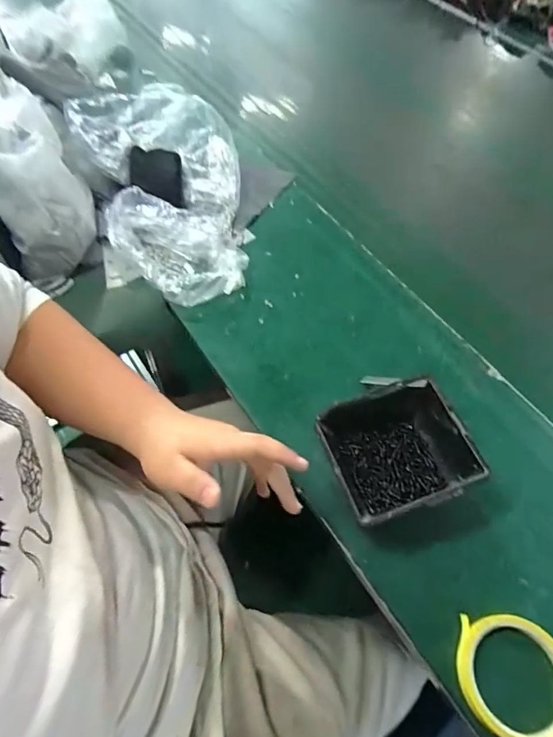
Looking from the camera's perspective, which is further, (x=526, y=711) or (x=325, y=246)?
(x=325, y=246)

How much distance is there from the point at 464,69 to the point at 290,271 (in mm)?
999

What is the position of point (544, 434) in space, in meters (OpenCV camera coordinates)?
(0.307, 0.076, 0.505)

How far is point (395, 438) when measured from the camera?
47.3cm

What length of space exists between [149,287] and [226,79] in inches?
27.15

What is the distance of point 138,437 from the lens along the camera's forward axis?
379 mm

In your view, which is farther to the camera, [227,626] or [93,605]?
[227,626]

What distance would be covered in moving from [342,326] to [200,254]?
0.703 feet

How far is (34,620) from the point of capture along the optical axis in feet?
0.839

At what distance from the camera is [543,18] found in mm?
1128

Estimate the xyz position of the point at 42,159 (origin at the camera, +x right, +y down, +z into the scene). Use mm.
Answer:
(-279, -249, 525)

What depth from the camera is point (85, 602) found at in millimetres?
288

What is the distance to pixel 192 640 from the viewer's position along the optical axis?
421 mm

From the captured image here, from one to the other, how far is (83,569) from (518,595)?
38.1 cm

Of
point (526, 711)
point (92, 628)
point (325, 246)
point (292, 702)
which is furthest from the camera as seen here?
point (325, 246)

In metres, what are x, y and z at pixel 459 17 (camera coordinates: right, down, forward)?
(0.516, -0.988, 1.240)

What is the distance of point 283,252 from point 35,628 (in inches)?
20.42

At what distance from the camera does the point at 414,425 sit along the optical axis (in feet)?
1.566

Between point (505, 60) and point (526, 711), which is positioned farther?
point (505, 60)

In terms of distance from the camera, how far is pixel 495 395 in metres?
0.529

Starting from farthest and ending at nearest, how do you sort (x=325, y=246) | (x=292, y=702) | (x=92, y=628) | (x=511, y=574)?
(x=325, y=246) → (x=292, y=702) → (x=511, y=574) → (x=92, y=628)

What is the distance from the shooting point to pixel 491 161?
1231mm

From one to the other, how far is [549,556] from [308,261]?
0.450 metres
